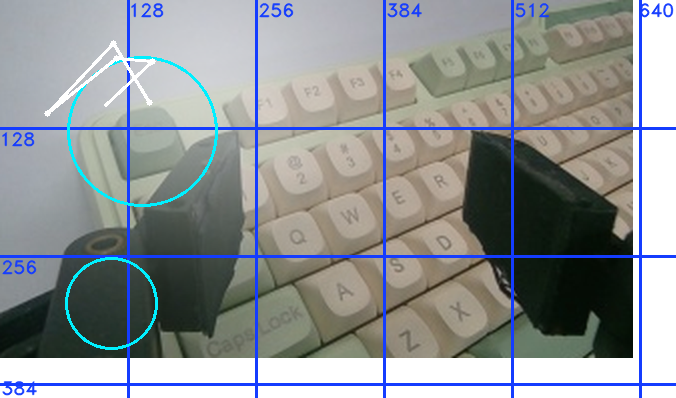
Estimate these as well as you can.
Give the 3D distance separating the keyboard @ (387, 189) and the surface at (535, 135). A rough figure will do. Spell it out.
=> Seventy-six millimetres
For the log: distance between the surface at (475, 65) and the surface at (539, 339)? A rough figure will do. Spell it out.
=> One hundred ten millimetres
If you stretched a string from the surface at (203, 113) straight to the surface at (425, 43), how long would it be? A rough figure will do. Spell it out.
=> One hundred sixty-two millimetres
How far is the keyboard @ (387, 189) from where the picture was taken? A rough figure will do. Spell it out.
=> One hundred forty-one millimetres
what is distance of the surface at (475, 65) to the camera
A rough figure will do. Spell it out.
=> One hundred eighty-three millimetres
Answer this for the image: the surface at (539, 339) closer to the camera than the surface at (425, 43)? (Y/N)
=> Y
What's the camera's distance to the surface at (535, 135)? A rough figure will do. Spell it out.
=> One hundred seventy-four millimetres
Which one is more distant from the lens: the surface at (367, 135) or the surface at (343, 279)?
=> The surface at (367, 135)
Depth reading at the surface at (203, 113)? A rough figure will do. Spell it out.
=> One hundred forty-five millimetres
